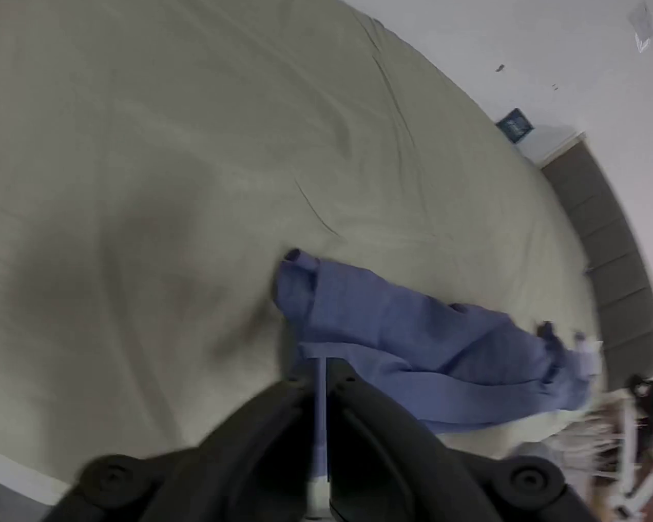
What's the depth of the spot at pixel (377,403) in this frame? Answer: approximately 7.9 cm
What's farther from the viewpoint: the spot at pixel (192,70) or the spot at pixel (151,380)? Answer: the spot at pixel (192,70)
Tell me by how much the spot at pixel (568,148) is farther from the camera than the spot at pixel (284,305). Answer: approximately 87.3 cm
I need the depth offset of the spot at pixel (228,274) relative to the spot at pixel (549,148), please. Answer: approximately -101.8 cm
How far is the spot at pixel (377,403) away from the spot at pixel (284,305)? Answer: approximately 11.0 cm
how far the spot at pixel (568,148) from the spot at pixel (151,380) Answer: approximately 170.6 cm
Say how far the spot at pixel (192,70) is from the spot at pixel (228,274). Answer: approximately 17.1 cm
